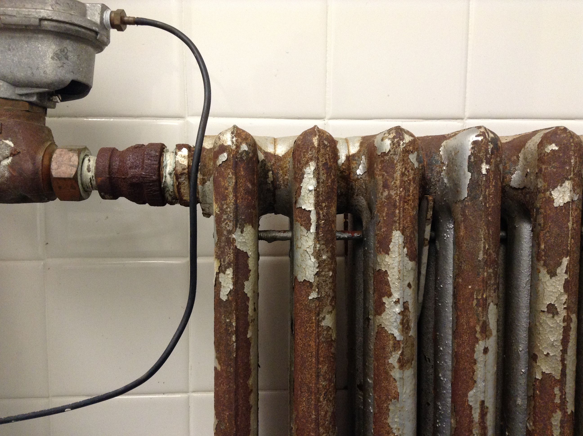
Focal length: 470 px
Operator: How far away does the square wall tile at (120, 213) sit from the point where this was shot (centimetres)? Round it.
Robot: approximately 39 cm
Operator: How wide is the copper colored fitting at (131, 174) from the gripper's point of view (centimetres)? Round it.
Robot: approximately 4 cm
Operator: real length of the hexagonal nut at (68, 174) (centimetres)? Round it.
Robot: approximately 3 cm
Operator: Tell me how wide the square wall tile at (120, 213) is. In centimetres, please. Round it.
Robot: approximately 11 cm
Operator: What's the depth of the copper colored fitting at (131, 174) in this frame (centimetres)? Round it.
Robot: approximately 29 cm
